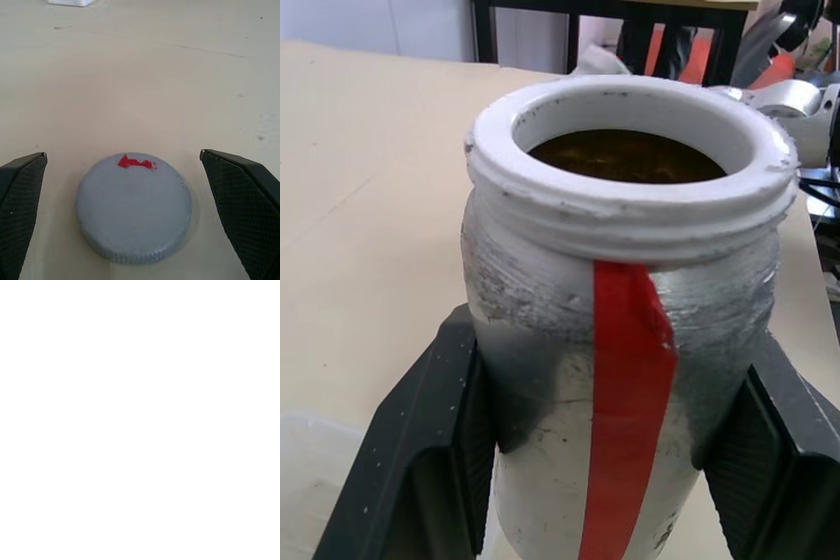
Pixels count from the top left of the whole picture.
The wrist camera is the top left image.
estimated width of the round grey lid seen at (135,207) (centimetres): 4.5
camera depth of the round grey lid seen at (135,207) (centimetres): 8.6
